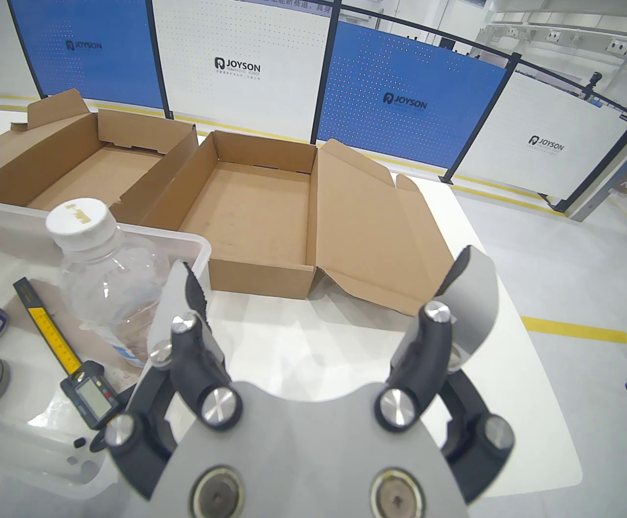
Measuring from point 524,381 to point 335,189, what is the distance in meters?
0.38

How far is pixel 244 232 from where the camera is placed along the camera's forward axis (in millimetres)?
376

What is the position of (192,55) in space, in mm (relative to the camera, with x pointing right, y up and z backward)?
(-1051, 1679, -1920)

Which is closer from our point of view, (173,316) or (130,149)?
(173,316)

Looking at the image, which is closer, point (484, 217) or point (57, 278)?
point (57, 278)

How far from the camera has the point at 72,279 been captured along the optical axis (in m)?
0.13

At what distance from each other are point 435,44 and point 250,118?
1713 millimetres

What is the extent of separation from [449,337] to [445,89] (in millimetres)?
2547

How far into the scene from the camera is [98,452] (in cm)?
17.8

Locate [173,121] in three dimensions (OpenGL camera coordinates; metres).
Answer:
(-0.276, 0.251, -0.446)

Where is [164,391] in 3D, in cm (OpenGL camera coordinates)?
(-4.8, -4.6, -7.2)

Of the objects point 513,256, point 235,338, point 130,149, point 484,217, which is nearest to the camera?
point 235,338

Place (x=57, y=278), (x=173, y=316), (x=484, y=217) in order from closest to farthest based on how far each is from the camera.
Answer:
(x=173, y=316), (x=57, y=278), (x=484, y=217)

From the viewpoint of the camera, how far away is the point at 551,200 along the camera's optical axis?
2.55 meters

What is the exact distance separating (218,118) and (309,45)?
42.83 inches

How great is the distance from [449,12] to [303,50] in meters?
1.63

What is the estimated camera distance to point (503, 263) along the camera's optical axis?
164.6cm

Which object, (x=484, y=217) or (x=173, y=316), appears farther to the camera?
(x=484, y=217)

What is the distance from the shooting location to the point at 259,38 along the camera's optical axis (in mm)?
1808

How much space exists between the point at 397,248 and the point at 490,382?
211 millimetres

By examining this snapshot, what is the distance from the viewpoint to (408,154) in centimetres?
236.3

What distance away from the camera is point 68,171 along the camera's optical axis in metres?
0.40

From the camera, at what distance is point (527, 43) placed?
2.20 meters
